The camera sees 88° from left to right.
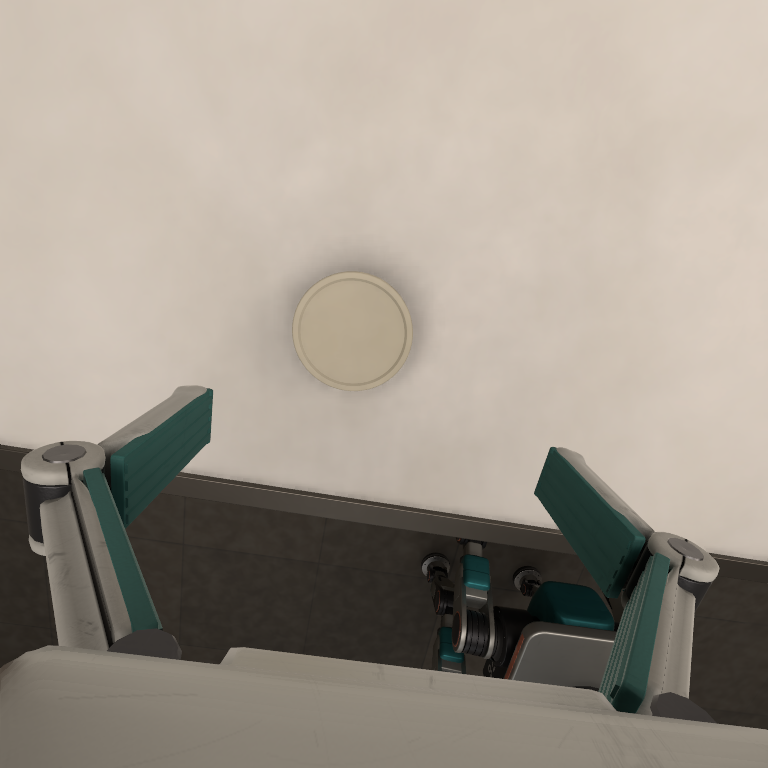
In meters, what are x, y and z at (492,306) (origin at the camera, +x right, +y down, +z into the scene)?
(0.104, -0.075, 0.379)

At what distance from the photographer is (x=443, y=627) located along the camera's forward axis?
98.3 cm

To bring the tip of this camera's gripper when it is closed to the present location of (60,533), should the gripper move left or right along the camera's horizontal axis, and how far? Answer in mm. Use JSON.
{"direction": "left", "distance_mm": 70}

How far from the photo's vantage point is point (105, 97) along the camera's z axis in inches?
12.64

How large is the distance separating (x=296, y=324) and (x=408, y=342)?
0.093 m

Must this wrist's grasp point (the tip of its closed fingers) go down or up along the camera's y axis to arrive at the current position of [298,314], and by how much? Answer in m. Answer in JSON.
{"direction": "up", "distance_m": 0.082}

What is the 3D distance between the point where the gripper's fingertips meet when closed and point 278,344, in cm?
24.8

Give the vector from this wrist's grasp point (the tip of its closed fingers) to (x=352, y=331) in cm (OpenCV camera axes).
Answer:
(-2.5, -6.9, 15.7)

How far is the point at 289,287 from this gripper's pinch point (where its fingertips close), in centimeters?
24.7

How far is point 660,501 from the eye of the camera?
451mm

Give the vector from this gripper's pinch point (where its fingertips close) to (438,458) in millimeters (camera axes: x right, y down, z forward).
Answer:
(60, 56, 259)

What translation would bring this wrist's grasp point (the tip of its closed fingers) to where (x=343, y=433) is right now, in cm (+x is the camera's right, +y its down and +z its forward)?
(-4.2, 2.7, 24.8)

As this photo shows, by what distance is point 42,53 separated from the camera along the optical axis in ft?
1.021

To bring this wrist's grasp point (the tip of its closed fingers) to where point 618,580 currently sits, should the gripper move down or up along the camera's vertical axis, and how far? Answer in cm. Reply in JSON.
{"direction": "down", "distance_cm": 3.5}

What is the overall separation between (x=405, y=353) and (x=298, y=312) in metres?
0.094

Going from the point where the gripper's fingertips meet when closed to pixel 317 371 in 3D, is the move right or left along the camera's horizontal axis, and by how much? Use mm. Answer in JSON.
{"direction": "left", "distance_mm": 56}

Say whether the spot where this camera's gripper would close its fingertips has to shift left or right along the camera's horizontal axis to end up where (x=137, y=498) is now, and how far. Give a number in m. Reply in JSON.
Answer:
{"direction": "left", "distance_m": 0.072}

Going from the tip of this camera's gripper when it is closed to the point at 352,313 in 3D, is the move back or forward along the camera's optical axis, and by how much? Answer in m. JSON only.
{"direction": "forward", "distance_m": 0.152}

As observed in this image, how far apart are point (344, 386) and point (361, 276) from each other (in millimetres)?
93

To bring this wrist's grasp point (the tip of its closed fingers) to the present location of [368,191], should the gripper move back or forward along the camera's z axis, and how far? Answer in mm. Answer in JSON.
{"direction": "forward", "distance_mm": 175}
